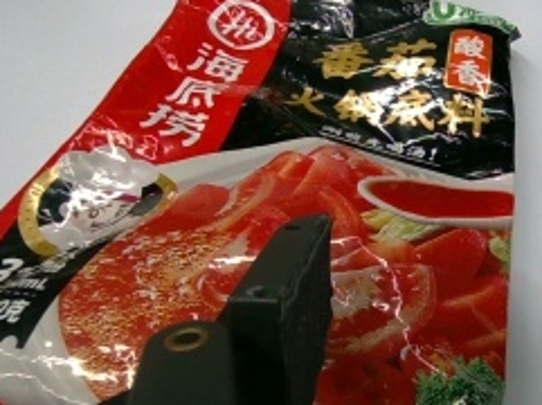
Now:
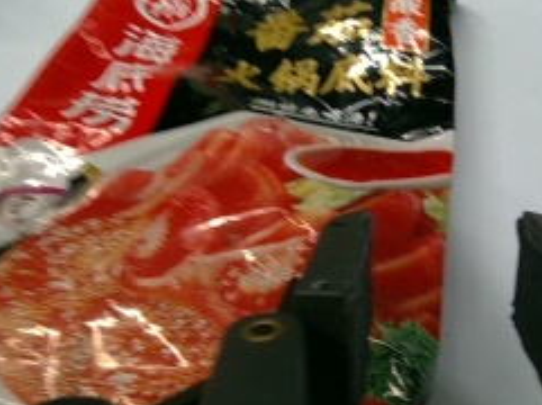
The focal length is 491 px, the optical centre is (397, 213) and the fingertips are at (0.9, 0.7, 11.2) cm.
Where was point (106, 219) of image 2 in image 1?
[188, 232]
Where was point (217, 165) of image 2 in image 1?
[292, 188]
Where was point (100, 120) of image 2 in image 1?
[172, 132]
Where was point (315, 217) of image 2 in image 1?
[391, 248]
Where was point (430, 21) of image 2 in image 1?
[491, 64]
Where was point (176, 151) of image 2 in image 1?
[249, 171]
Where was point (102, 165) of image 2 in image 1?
[175, 177]
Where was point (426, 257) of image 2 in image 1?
[491, 296]
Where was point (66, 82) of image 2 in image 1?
[142, 93]
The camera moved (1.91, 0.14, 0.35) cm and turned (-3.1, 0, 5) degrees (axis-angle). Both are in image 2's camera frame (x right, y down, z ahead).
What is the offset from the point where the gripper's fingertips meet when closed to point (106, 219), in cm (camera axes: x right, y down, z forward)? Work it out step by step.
Same point in image 1: (188, 232)
Lens distortion: small
With the camera's turn undone = (188, 232) rotated by (3.1, 0, -5) degrees = (190, 224)
Shift in x = 190 - 106 = 84 px
Pixels from centre = 190 - 397 = -207 px
Depth = (focal length * move right - pixels from centre * move ahead) / shift = (491 * 1.91 - (-207) * 0.35) / 84 = (937.81 - (-72.45)) / 84 = 1010.26 / 84 = 12.0 cm
Right of the camera = (x - centre x) * depth / focal length = (106 - 397) * 12.0 / 491 = -7.1 cm
Down from the camera = (y - centre y) * depth / focal length = (219 - 213) * 12.0 / 491 = 0.1 cm
Offset = (right, down, depth) - fingertips = (-7.1, 0.1, 12.0) - (0.9, 0.7, 11.2) = (-8.0, -0.6, 0.8) cm
Is that point where the fingertips would close? no
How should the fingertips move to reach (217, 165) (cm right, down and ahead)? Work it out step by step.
Same point in image 1: (292, 188)
Lens distortion: small
With the camera's turn undone = (292, 188) rotated by (3.1, 0, -5) degrees = (289, 171)
Shift in x = 289 - 217 = 72 px
Pixels from centre = 289 - 397 = -108 px
Depth = (focal length * move right - pixels from centre * move ahead) / shift = (491 * 1.91 - (-108) * 0.35) / 72 = (937.81 - (-37.8)) / 72 = 975.61 / 72 = 13.6 cm
Right of the camera = (x - centre x) * depth / focal length = (217 - 397) * 13.6 / 491 = -5.0 cm
Down from the camera = (y - centre y) * depth / focal length = (165 - 213) * 13.6 / 491 = -1.3 cm
Offset = (right, down, depth) - fingertips = (-5.0, -1.3, 13.6) - (0.9, 0.7, 11.2) = (-5.9, -2.0, 2.4) cm
Is that point where the fingertips would close? no
